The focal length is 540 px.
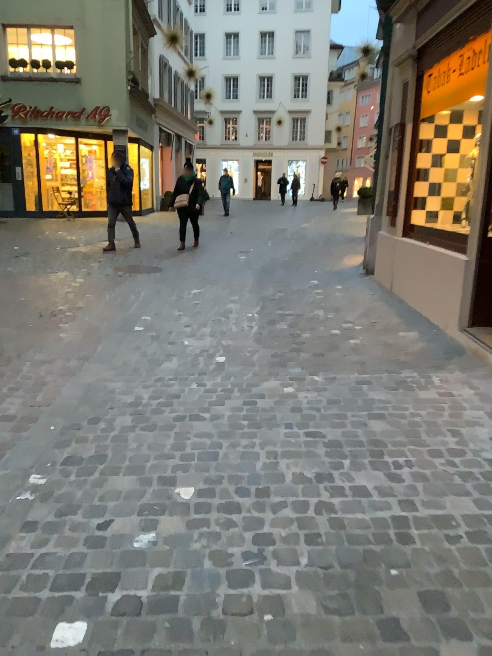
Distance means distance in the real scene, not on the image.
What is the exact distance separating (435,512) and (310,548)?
1.80ft

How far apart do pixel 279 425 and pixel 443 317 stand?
2311mm

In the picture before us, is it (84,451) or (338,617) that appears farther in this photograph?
(84,451)

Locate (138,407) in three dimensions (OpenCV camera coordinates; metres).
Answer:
(-0.61, 0.49, 3.11)

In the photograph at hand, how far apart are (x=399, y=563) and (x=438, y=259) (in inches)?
130

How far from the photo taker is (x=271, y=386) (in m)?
3.39

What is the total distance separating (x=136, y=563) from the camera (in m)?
1.86

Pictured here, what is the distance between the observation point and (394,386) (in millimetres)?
3361

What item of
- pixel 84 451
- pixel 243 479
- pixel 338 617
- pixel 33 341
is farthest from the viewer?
pixel 33 341

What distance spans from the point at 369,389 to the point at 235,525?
154 cm

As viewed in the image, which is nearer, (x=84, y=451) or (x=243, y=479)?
(x=243, y=479)

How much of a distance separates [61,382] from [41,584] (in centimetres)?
182

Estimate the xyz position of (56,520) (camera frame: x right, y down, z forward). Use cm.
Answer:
(-73, 77, 210)

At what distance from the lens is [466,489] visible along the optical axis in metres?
2.26

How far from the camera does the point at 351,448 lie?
2615mm

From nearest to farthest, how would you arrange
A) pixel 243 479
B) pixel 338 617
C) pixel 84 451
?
1. pixel 338 617
2. pixel 243 479
3. pixel 84 451

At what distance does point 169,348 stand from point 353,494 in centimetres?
220

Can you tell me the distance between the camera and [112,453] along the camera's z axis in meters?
2.59

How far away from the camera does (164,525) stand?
2059 mm

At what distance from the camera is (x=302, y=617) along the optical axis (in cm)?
163

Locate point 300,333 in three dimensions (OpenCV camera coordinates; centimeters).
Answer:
(45, 10, 451)

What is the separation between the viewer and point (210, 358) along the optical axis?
12.8 feet

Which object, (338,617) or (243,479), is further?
(243,479)
